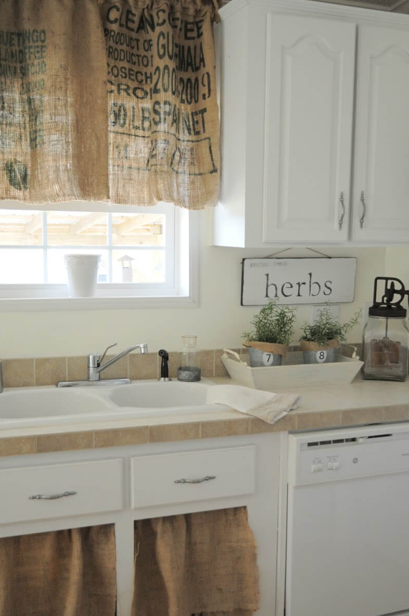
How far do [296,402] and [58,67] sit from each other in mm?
1369

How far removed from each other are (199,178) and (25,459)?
123 cm

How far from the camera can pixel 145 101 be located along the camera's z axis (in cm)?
254

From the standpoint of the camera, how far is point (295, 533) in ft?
7.22

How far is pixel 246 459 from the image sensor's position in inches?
84.6

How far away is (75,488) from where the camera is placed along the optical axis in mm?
1971

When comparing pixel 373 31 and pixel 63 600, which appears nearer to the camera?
pixel 63 600

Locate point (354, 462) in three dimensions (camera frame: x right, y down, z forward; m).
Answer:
(0.50, 0.51, 2.24)

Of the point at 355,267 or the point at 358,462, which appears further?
the point at 355,267

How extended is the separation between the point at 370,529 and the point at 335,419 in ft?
1.36

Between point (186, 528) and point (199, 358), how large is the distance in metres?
0.79

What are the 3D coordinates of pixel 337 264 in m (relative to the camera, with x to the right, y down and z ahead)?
(0.57, -0.18, 2.94)

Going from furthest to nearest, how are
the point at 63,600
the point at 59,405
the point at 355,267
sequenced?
1. the point at 355,267
2. the point at 59,405
3. the point at 63,600

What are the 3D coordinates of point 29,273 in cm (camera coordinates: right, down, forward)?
(-67, -13, 266)

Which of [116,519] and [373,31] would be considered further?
[373,31]

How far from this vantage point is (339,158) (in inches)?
99.1

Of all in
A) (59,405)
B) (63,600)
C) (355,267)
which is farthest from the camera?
(355,267)

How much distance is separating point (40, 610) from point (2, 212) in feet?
4.62

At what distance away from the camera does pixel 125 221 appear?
2783 millimetres

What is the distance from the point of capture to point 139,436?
2.01m

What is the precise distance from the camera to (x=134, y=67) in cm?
252

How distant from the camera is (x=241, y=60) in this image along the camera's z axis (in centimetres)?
243

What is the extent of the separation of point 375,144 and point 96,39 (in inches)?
41.7
